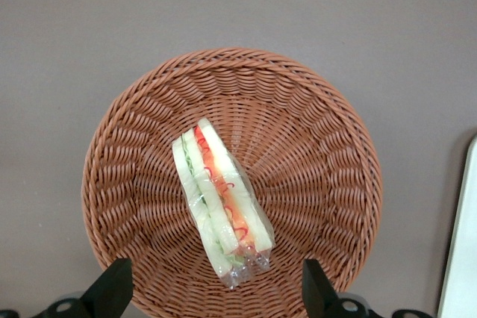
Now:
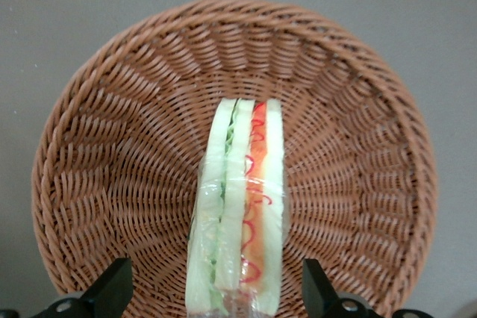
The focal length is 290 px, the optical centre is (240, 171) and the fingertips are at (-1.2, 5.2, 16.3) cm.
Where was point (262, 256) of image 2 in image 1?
[244, 219]
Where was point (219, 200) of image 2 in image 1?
[203, 204]
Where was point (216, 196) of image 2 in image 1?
[200, 203]
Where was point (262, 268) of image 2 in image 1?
[247, 226]
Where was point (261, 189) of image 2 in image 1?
[223, 181]
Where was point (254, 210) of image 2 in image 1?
[226, 197]
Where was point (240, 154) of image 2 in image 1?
[200, 169]
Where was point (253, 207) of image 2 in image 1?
[224, 195]
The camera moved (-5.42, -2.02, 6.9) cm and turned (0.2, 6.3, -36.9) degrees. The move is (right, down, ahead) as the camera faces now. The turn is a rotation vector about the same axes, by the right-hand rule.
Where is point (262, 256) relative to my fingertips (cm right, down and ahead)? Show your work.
In image 1: (244, 219)
Lens distortion: small
Corrected for the turn = (244, 219) rotated by (-0.2, -6.3, 36.9) degrees = (184, 203)
Disparity in x = 184 - 262 = -78 px
Pixels from centre = 184 - 240 = -56 px
Depth = (focal length · move right - pixels from centre · move ahead) / disparity = (290 · (-5.42) - (-56) · 6.9) / (-78) = (-1571.8 - (-386.4)) / (-78) = -1185.4 / (-78) = 15.2 cm
Right of the camera = (x - centre x) · depth / focal length = (262 - 240) · 15.2 / 290 = 1.2 cm
Down from the camera = (y - centre y) · depth / focal length = (256 - 171) · 15.2 / 290 = 4.5 cm
Offset = (right, down, depth) - fingertips = (1.2, 4.5, 15.2) - (-1.2, 5.2, 16.3) = (2.4, -0.7, -1.1) cm
Between the fingers? maybe
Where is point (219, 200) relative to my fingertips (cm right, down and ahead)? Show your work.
In image 1: (203, 204)
Lens distortion: small
Corrected for the turn = (203, 204) rotated by (-0.2, -6.3, 36.9) degrees = (159, 166)
Disparity in x = 159 - 219 = -60 px
Pixels from centre = 159 - 240 = -81 px
Depth = (focal length · move right - pixels from centre · move ahead) / disparity = (290 · (-5.42) - (-81) · 6.9) / (-60) = (-1571.8 - (-558.9)) / (-60) = -1012.9 / (-60) = 16.9 cm
Right of the camera = (x - centre x) · depth / focal length = (219 - 240) · 16.9 / 290 = -1.2 cm
Down from the camera = (y - centre y) · depth / focal length = (200 - 171) · 16.9 / 290 = 1.7 cm
Offset = (right, down, depth) - fingertips = (-1.2, 1.7, 16.9) - (-1.2, 5.2, 16.3) = (0.0, -3.5, 0.6) cm
Between the fingers? no
